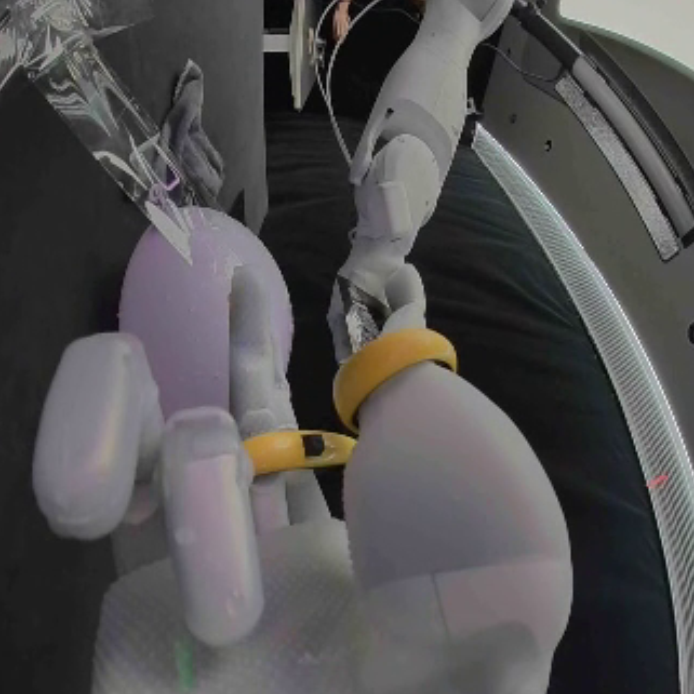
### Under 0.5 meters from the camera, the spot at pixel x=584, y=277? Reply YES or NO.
NO.

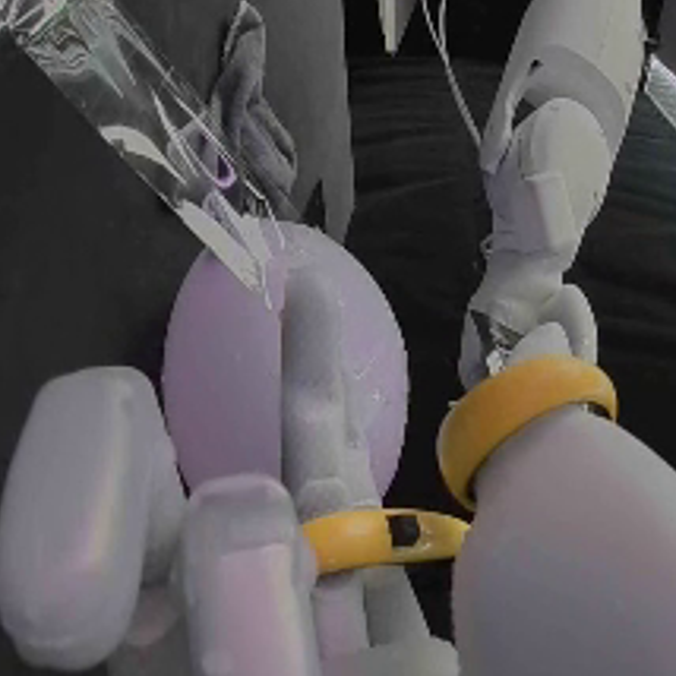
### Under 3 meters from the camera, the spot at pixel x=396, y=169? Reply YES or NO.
YES.

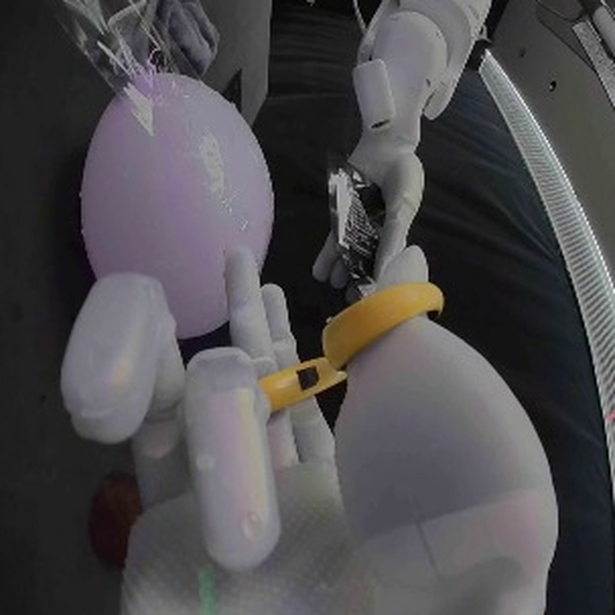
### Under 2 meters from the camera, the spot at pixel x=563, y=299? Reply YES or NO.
YES.

